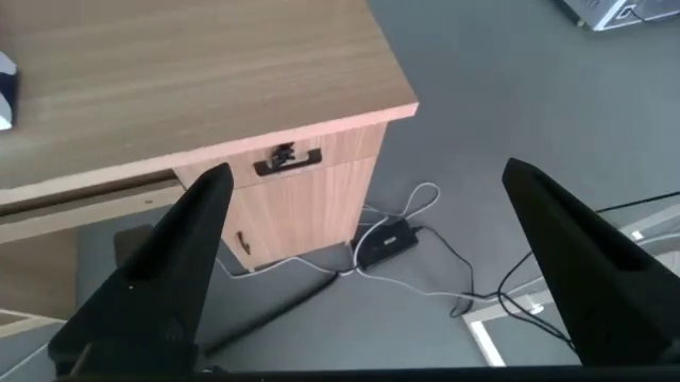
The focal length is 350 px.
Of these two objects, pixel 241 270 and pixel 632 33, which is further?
pixel 632 33

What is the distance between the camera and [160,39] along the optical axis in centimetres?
51.8

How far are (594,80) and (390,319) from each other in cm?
140.3

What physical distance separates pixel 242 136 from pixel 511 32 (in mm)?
1618

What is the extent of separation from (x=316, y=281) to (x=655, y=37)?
2.000m

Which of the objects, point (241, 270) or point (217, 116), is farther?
point (241, 270)

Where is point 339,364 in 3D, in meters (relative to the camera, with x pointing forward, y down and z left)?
(1.008, 0.517, -0.006)

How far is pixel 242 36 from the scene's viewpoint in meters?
0.532

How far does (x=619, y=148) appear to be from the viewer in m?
1.385

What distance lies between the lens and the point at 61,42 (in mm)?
500

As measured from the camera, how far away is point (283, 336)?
3.327 feet

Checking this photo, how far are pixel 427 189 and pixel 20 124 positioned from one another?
3.576 feet

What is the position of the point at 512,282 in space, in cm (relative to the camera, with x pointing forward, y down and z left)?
(114.1, 31.3, -58.6)

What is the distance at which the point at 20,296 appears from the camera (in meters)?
0.793

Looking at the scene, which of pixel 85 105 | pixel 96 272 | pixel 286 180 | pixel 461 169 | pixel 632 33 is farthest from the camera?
pixel 632 33

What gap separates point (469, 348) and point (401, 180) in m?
0.586

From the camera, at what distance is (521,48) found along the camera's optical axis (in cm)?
155.7

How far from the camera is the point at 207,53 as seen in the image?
0.512m

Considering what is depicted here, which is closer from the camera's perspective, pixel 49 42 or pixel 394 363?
pixel 49 42

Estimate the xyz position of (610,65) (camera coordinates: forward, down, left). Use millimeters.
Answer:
(1559, -571, -1255)

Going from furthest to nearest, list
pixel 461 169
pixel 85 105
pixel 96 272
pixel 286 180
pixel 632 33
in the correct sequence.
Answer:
pixel 632 33 → pixel 461 169 → pixel 96 272 → pixel 286 180 → pixel 85 105

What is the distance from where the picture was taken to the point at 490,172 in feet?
4.228

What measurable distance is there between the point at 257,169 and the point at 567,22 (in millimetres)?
1854
